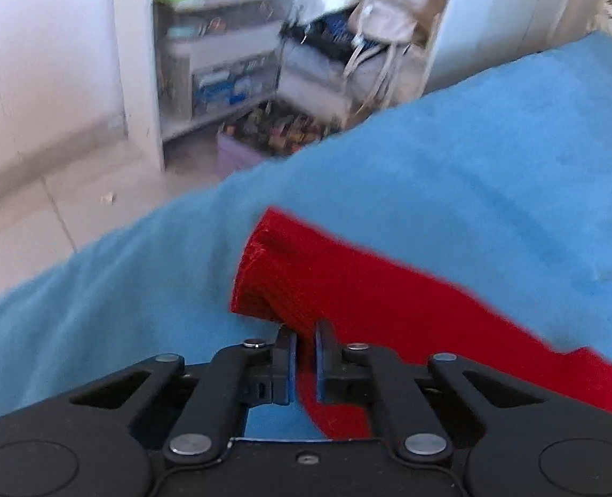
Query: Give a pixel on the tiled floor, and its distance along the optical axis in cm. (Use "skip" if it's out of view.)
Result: <19, 232>, 66.7 cm
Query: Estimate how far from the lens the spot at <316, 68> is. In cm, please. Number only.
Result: 77.7
